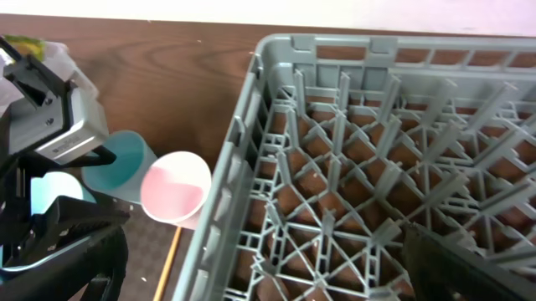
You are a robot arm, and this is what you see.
To look directly at the pink cup at [177, 180], should a person sharing the camera's viewpoint turn left or right?
Answer: left
After spinning the image a half circle, would the grey rack at [487, 112] lie right or left of centre?
Answer: left
Sorting the image centre and the light-blue cup at [114, 179] by x descending, which comes first, the object or the centre?
Answer: the centre
